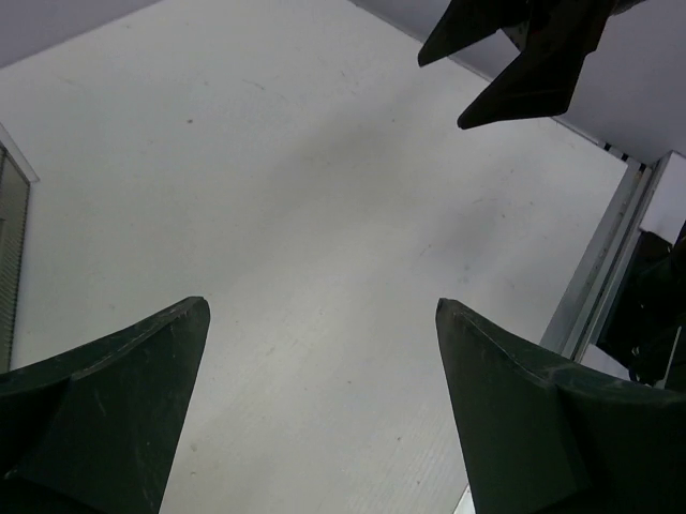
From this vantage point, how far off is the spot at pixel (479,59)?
The depth is 27.6 inches.
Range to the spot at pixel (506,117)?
About 13.0 inches.
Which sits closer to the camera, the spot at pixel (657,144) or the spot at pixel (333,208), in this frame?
Looks like the spot at pixel (333,208).
